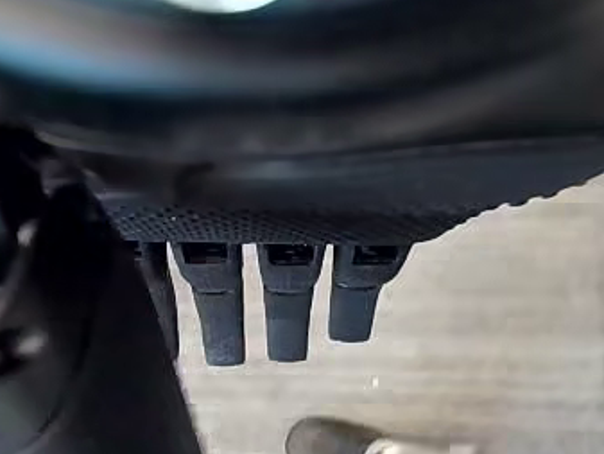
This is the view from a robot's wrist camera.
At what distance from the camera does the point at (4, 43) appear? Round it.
The z-distance from the camera to the point at (4, 43) is 0.05 metres.

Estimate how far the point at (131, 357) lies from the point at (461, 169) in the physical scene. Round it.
The actual distance between the point at (461, 169) and the point at (131, 357) is close to 0.04 metres.

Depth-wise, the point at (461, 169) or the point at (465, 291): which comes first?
Comparing how far the point at (461, 169) and the point at (465, 291) are from the camera, the nearer is the point at (461, 169).

